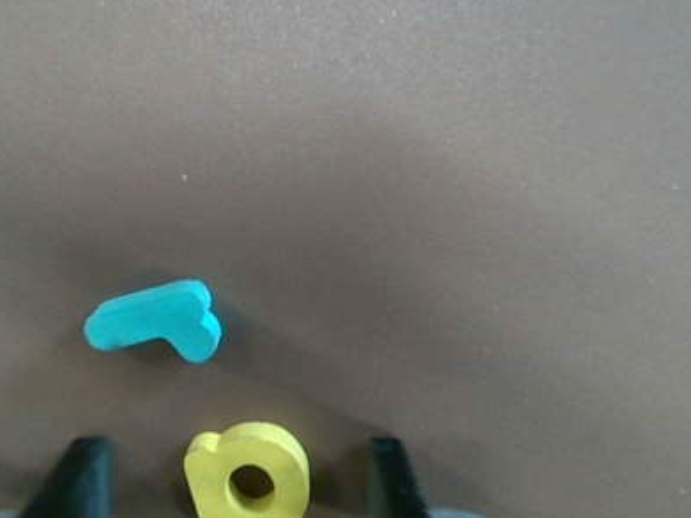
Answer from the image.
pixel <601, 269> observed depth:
152 millimetres
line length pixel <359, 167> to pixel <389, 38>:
27 millimetres
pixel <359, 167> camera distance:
142 millimetres
